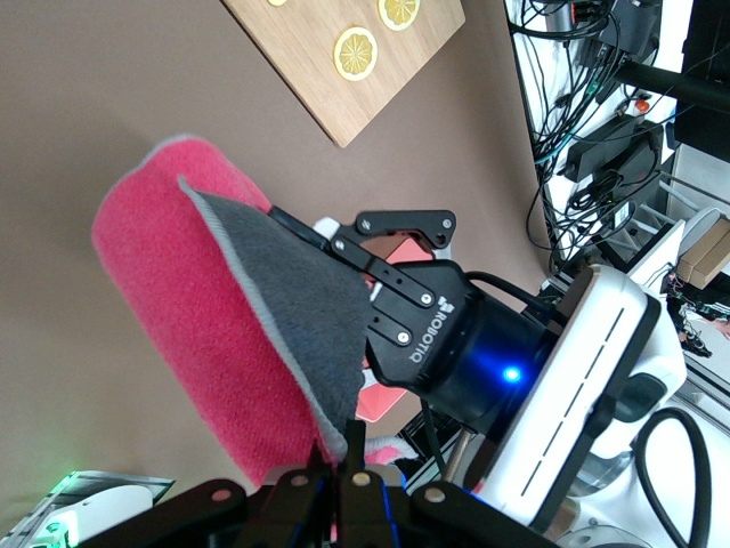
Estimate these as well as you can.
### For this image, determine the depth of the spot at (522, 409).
7.8 inches.

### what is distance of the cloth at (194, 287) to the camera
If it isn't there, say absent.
6.8 inches.

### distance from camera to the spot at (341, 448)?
5.4 inches.

